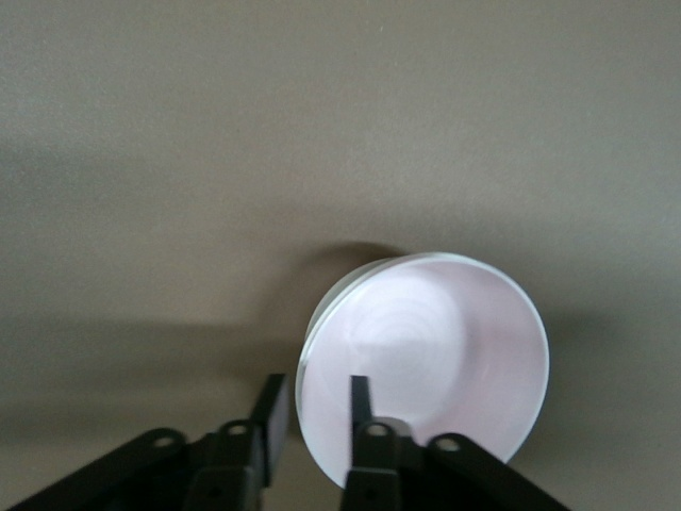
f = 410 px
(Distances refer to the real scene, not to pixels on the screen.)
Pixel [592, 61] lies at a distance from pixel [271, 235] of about 19.7 cm.
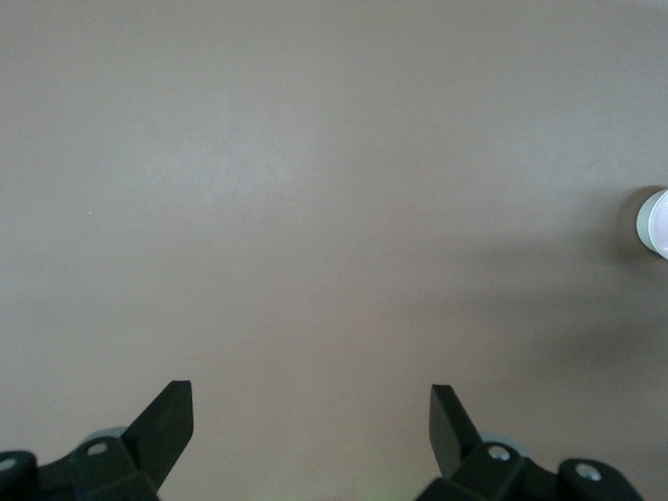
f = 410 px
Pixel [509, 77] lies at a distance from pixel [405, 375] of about 48.6 cm.
